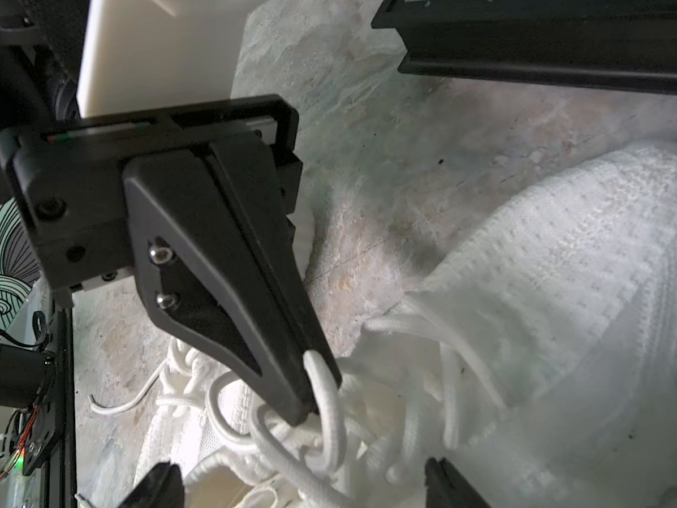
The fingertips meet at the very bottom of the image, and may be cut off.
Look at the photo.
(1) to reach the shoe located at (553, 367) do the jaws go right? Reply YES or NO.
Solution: YES
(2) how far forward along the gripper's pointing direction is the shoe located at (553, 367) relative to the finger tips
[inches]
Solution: 1.0 inches
